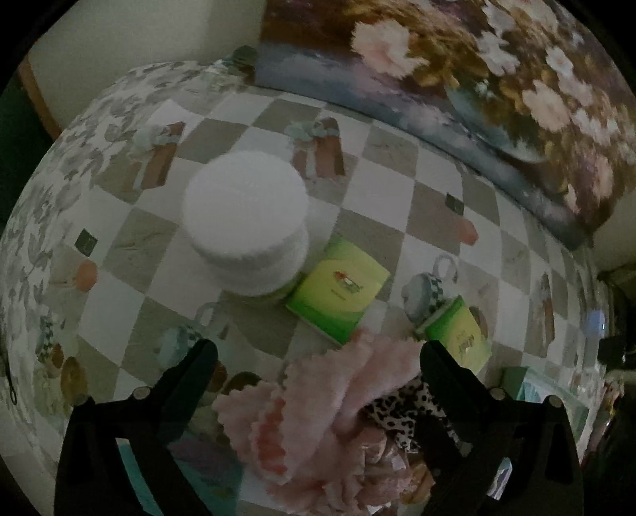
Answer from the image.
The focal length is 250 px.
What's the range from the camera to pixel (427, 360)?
97 millimetres
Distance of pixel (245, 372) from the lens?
162 millimetres
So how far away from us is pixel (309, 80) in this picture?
232 millimetres
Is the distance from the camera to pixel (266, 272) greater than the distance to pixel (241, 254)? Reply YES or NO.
YES
